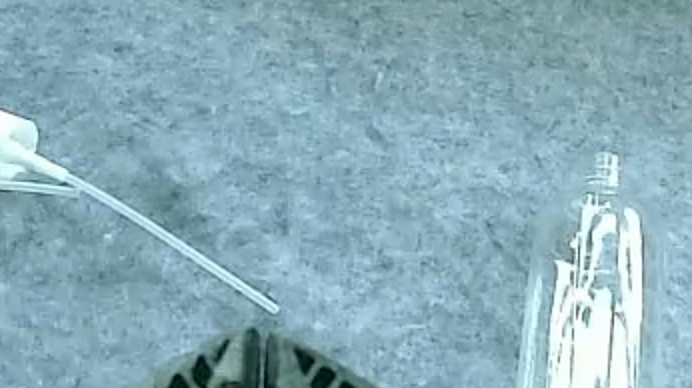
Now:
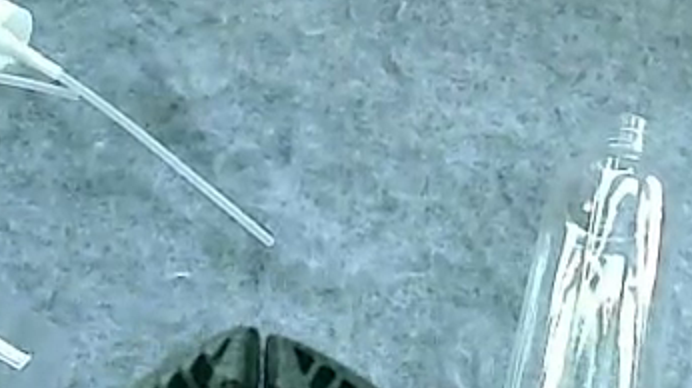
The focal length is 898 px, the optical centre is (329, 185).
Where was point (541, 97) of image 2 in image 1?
[519, 146]
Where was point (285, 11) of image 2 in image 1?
[270, 95]
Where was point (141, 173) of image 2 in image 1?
[149, 259]
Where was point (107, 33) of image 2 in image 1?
[106, 134]
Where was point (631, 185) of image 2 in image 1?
[610, 218]
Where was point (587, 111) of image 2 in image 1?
[565, 154]
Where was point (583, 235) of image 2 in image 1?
[572, 270]
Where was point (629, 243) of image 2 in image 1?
[614, 273]
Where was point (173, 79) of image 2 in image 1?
[170, 169]
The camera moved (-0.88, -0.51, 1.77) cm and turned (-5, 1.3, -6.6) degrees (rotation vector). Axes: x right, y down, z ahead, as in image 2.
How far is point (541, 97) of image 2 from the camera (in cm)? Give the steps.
Same point in image 1: (519, 146)
Lens distortion: small
Without the rotation = (519, 146) rotated by (5, -1.3, 6.6) degrees = (507, 89)
Shift in x = 507 − 541 = -34 px
Pixels from centre = 507 − 329 = 178 px
Depth = (focal length × move right − pixels from centre × move ahead) ÷ shift = (898 × (-0.88) − 178 × 1.77) ÷ (-34) = (-790.24 − 315.06) ÷ (-34) = -1105.3 ÷ (-34) = 32.5 cm
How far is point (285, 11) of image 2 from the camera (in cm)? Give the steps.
Same point in image 1: (270, 95)
Lens distortion: small
Without the rotation = (270, 95) rotated by (5, -1.3, 6.6) degrees = (264, 7)
Shift in x = 264 − 285 = -21 px
Pixels from centre = 264 − 329 = -65 px
Depth = (focal length × move right − pixels from centre × move ahead) ÷ shift = (898 × (-0.88) − (-65) × 1.77) ÷ (-21) = (-790.24 − (-115.05)) ÷ (-21) = -675.19 ÷ (-21) = 32.2 cm
